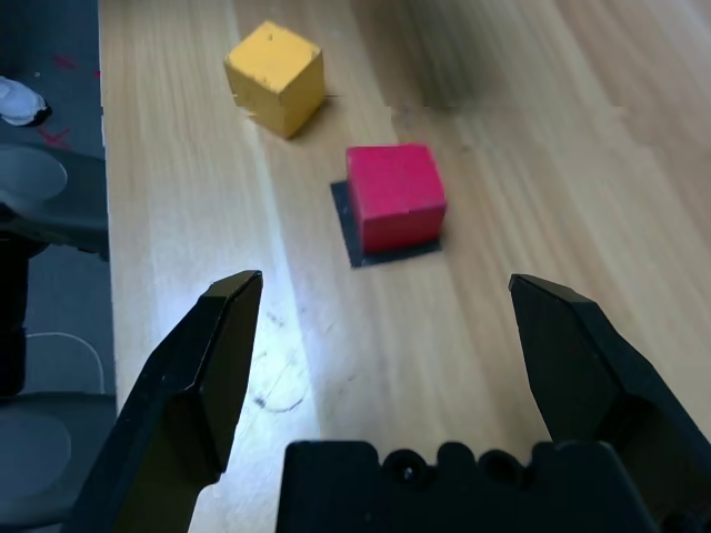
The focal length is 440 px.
the spot at 331,295 distance from viewpoint = 22.5 cm
distance from camera to the spot at 313,458 = 6.1 cm
depth reading for the spot at 414,53 = 29.0 cm
the spot at 254,492 depth from viewpoint = 19.0 cm
the spot at 200,311 depth estimate = 9.7 cm
the spot at 379,307 depth value = 22.3 cm
the spot at 162,46 z distance from camera = 29.3 cm
Euclidean distance the spot at 414,53 to the spot at 200,311 = 25.7 cm
